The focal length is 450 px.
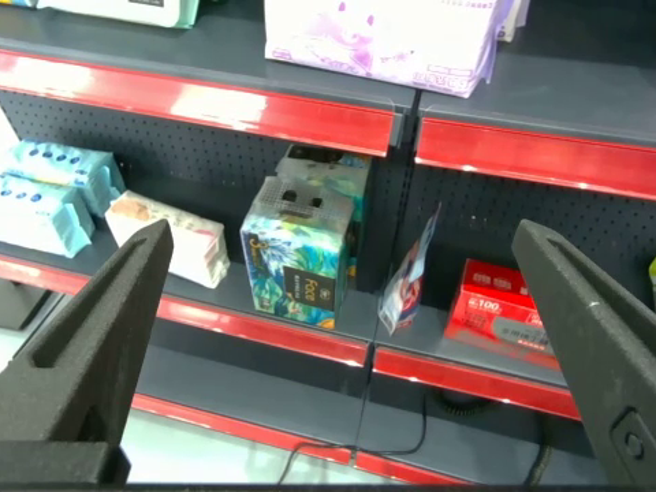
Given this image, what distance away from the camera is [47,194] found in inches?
28.89

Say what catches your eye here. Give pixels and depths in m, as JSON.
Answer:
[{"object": "teal box", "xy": [306, 253], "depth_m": 0.562}, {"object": "red box", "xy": [504, 308], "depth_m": 0.601}]

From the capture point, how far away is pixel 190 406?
1.002m

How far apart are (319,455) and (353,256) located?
55.9 cm

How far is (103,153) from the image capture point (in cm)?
80.7

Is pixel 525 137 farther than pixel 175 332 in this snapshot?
No

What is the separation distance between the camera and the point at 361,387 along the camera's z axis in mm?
1027

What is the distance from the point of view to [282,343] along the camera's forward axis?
0.688 m

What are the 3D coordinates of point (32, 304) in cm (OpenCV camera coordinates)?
(-88.9, 17.5, 129.1)

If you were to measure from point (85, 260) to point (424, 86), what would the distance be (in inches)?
25.04

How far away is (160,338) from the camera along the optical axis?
1.103 metres

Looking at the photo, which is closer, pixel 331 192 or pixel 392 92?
pixel 392 92

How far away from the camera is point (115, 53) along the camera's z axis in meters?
0.432

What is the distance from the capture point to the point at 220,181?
0.870m

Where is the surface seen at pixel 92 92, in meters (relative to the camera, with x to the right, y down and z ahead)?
(-0.238, -0.155, 0.441)

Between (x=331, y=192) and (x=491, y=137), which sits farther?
(x=331, y=192)

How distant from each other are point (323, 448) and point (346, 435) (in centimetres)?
6.2

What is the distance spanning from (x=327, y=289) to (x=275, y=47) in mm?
308
